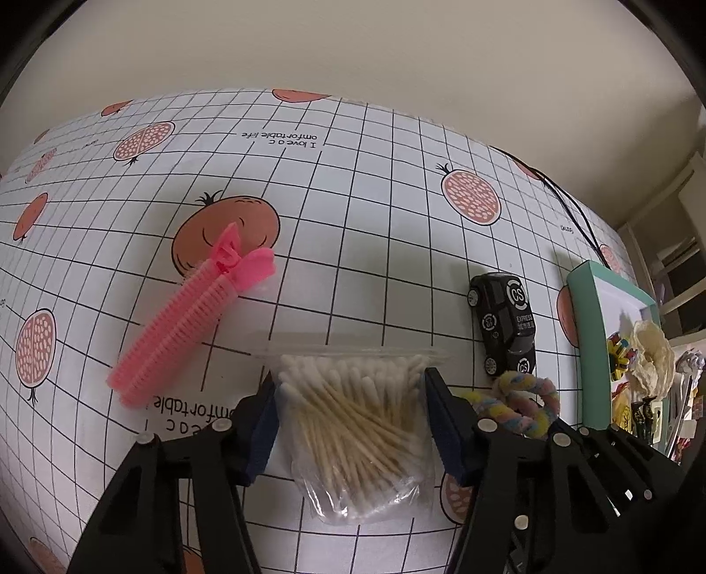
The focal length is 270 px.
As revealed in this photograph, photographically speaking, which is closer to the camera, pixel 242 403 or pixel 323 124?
pixel 242 403

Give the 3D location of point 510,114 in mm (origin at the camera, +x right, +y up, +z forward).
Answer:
(203, 240, 240)

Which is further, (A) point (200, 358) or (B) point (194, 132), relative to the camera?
(B) point (194, 132)

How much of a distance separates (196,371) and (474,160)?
296 millimetres

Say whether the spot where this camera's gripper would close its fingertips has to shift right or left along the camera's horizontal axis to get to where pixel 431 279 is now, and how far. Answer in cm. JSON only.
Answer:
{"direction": "right", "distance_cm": 5.0}

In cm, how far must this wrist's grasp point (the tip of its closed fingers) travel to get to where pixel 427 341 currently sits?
4.8

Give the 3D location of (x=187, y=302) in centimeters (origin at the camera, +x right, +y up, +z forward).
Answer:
(-7.6, 0.0, 10.9)

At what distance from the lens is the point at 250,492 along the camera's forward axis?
100 millimetres

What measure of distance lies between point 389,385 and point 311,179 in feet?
0.481

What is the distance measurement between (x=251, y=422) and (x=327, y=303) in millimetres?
80

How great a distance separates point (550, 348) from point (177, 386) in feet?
0.808

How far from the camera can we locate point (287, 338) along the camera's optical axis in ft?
0.440

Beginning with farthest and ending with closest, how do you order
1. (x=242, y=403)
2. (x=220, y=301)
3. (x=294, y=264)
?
1. (x=294, y=264)
2. (x=220, y=301)
3. (x=242, y=403)

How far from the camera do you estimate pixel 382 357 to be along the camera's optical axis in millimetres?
119

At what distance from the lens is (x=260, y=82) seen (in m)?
0.239

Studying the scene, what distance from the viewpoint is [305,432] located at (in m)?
0.103

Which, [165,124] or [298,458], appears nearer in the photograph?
[298,458]

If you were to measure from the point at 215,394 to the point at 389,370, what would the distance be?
0.085 metres

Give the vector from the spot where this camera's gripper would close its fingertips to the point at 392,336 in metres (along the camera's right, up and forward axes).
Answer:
(0.022, 0.016, 0.014)

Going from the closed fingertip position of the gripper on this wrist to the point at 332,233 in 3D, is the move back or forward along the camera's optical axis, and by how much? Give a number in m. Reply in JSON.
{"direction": "forward", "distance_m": 0.032}

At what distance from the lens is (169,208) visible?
15.0 centimetres

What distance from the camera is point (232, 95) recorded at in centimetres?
21.4

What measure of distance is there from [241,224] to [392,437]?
0.145 metres

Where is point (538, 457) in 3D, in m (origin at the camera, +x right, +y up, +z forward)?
(0.055, -0.046, 0.056)

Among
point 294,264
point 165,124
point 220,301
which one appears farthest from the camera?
point 165,124

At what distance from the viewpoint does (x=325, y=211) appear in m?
0.169

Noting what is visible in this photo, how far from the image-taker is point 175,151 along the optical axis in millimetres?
171
